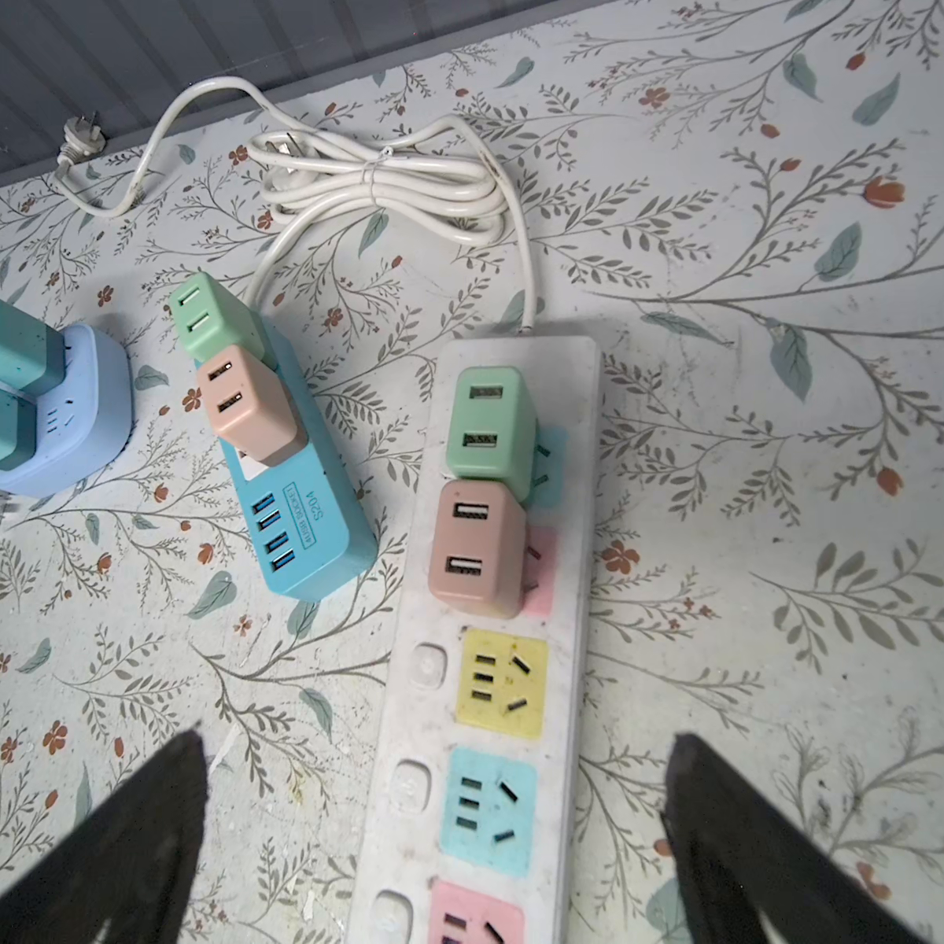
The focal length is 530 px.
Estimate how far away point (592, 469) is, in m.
0.224
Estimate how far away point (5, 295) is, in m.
0.458
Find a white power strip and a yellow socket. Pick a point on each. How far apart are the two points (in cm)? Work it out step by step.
White power strip: pixel (572, 623), depth ≈ 20.6 cm
Yellow socket: pixel (501, 682), depth ≈ 20.8 cm
Gap in the image plane ≈ 3.5 cm
Depth gap = 20.8 − 20.6 = 0.2 cm
Total distance = √(gap in the image plane² + depth gap²) = √(3.5² + 0.2²) = 3.5 cm
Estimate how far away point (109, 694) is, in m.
0.301
